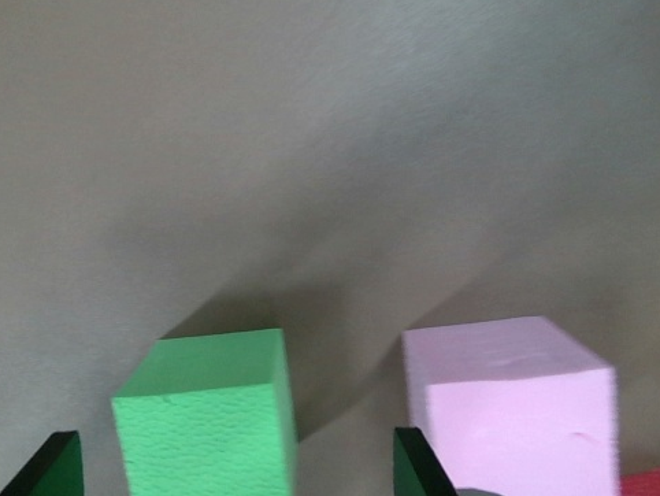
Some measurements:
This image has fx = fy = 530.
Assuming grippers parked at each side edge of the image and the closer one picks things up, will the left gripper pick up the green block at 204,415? yes
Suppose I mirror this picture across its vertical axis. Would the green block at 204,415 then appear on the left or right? right
